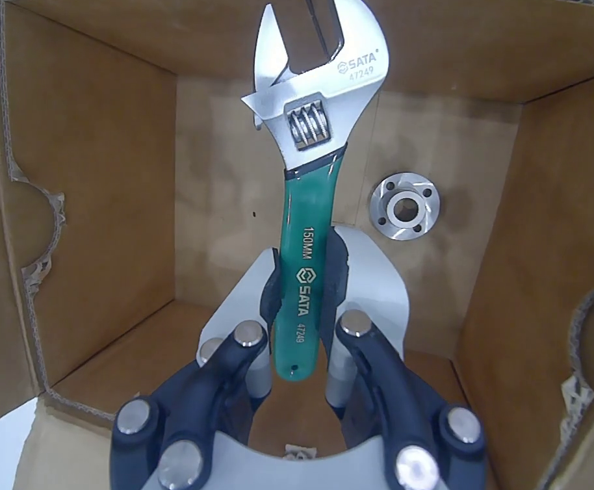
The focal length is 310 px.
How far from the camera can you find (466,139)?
250 millimetres

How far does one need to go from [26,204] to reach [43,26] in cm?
10.0

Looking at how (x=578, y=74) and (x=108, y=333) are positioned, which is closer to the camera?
(x=578, y=74)

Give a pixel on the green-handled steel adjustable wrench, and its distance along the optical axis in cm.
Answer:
(309, 236), 12.1 cm

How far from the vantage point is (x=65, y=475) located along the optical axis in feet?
0.593

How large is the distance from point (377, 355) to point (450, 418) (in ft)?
0.071

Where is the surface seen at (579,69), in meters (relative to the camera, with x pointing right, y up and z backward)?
(0.150, 0.094, -0.151)

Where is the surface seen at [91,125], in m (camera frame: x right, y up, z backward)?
(-0.139, 0.081, -0.209)

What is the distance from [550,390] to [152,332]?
0.982 ft

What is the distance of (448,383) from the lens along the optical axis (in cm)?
26.3

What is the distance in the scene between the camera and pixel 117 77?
0.730 ft

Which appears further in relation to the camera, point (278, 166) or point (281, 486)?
point (278, 166)

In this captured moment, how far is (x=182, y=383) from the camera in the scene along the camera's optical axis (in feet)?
0.250

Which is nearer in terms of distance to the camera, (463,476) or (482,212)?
(463,476)

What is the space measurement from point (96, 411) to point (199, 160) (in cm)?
21.8

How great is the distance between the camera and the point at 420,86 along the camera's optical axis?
9.16 inches

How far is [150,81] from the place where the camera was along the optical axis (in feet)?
0.831

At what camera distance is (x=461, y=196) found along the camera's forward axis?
10.24 inches
